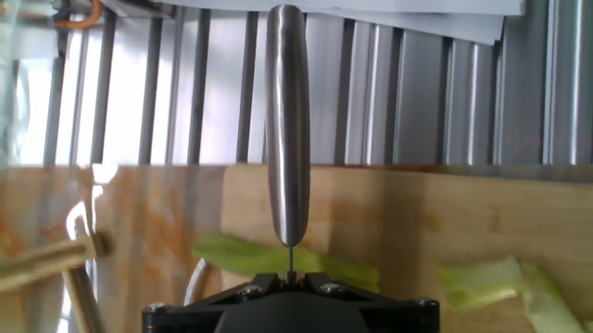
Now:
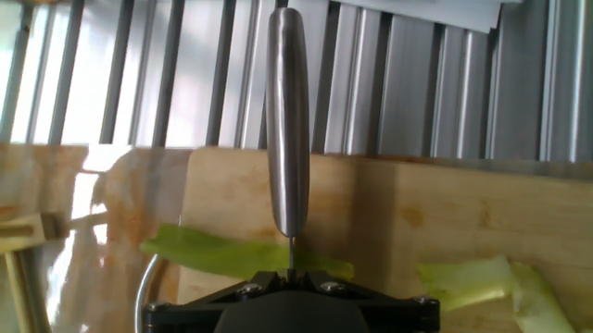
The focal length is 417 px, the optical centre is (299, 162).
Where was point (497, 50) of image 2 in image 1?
[501, 61]
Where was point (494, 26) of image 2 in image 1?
[498, 38]
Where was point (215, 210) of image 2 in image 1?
[250, 222]
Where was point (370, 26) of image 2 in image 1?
[383, 42]
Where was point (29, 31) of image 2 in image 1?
[65, 56]
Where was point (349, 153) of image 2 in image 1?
[369, 163]
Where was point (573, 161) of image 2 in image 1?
[573, 163]
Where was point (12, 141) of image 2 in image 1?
[57, 163]
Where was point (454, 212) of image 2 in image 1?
[466, 216]
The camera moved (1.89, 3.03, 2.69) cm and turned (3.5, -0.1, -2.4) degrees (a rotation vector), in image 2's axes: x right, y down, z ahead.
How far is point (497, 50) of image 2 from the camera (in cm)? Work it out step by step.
In image 1: (501, 61)
Lens distortion: small
With the camera's turn undone = (501, 61) rotated by (-3.5, 0.1, 2.4) degrees = (503, 96)
Parallax in y = 96 − 50 = 46 px
Pixels from centre = 96 − 162 = -66 px
Depth = (focal length × move down − pixels from centre × move ahead) / parallax = (417 × 3.03 − (-66) × 2.69) / 46 = (1263.51 − (-177.54)) / 46 = 1441.05 / 46 = 31.3 cm
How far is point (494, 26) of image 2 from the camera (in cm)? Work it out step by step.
In image 1: (498, 38)
Lens distortion: small
With the camera's turn undone = (498, 38) rotated by (-3.5, 0.1, 2.4) degrees = (500, 73)
Parallax in y = 73 − 26 = 47 px
Pixels from centre = 73 − 162 = -89 px
Depth = (focal length × move down − pixels from centre × move ahead) / parallax = (417 × 3.03 − (-89) × 2.69) / 47 = (1263.51 − (-239.41)) / 47 = 1502.92 / 47 = 32.0 cm
